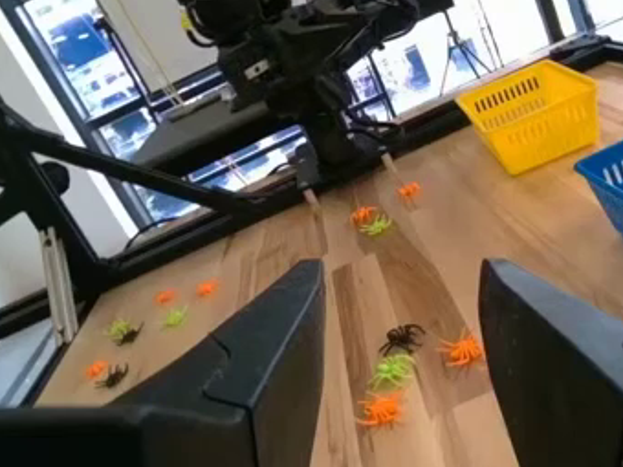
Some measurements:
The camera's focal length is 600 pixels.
Prompt: Determine whether the black spider @ (402, 336) is within 760 millimetres of the end-effector fingertips.
Response: Yes

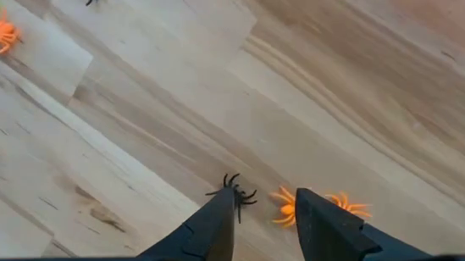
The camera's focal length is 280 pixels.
Prompt: Determine whether the black spider @ (240, 194) is within 60 millimetres of the end-effector fingertips.
Response: No

